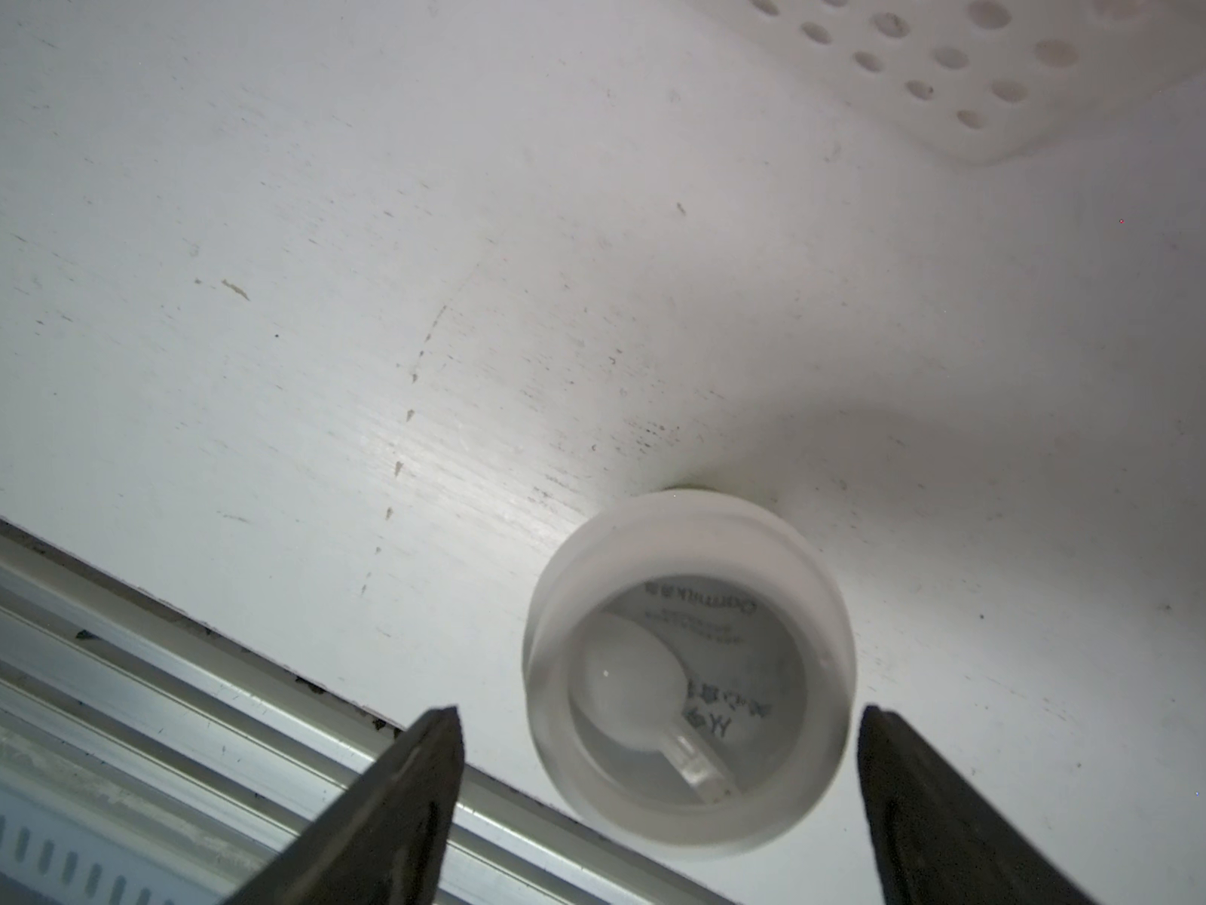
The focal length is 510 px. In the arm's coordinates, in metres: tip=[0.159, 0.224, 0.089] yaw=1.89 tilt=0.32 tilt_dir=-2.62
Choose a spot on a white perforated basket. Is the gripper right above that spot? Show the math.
White perforated basket: pixel (1029, 54)
Going straight down, the gripper lands at: (658, 687)
Error right in the image ≈ 0.069 m
Error up in the image ≈ 0.119 m
Image right, in the arm's axes = (cos(yaw), sin(yaw)) = (cos(1.89), sin(1.89)) = (-0.314, 0.949)
Image up, in the arm's axes = (-sin(yaw), cos(yaw)) = (-0.949, -0.314)
Move = error right × image right + error up × image up = 0.069 × (-0.314, 0.949) + 0.119 × (-0.949, -0.314) = (-0.135, 0.028) m
Target = tip + move = (0.159, 0.224) + (-0.135, 0.028) = (0.024, 0.252) m
Length of the move = √((-0.135)² + 0.028²) = 0.138 m
Lined up (within 0.02 m)? 0.138 ≥ 0.02, so no
